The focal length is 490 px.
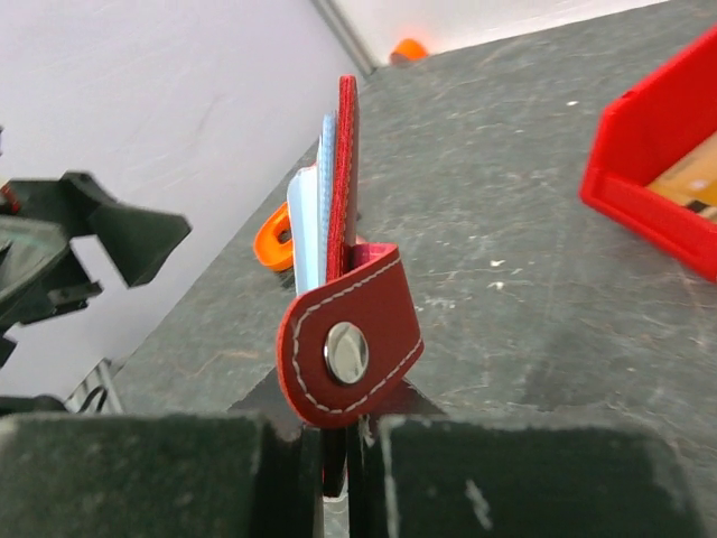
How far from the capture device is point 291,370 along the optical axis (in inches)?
3.08

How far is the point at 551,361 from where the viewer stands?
325 mm

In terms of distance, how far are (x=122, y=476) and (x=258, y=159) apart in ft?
2.887

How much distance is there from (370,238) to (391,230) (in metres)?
0.028

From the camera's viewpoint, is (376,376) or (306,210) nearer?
(376,376)

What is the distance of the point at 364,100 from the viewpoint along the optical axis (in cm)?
83.4

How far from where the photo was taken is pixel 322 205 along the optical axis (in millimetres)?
115

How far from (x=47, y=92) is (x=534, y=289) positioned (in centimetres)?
70.0

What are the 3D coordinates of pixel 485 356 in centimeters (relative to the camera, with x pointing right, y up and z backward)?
(9.3, -6.5, -35.8)

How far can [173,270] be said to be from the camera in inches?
32.41

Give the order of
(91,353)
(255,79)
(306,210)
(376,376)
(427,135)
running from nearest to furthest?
(376,376) → (306,210) → (427,135) → (91,353) → (255,79)

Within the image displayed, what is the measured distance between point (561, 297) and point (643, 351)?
69 mm

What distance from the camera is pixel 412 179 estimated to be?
574mm

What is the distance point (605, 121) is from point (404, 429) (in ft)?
1.168

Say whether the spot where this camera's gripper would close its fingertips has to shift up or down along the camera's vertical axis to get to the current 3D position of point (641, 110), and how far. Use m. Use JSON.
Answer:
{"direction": "up", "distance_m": 0.124}

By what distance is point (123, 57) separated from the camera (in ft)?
2.348

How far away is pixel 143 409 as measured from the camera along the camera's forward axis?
0.606m

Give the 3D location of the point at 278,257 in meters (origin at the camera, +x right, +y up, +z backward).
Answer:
(-0.098, 0.014, -0.591)

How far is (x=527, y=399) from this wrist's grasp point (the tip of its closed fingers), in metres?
0.217

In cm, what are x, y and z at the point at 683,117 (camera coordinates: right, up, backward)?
(22.5, 10.5, -33.9)

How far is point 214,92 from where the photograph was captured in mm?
803

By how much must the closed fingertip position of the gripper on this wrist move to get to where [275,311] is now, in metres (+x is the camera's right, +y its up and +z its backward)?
(-0.092, -0.032, -0.421)

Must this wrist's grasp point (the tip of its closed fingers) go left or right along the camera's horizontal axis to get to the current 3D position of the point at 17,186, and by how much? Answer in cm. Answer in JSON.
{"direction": "left", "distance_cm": 22.8}

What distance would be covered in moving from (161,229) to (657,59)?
1.514ft

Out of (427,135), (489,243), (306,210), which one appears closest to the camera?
(306,210)

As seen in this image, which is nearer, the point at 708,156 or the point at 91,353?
the point at 708,156

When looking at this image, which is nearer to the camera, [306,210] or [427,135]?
[306,210]
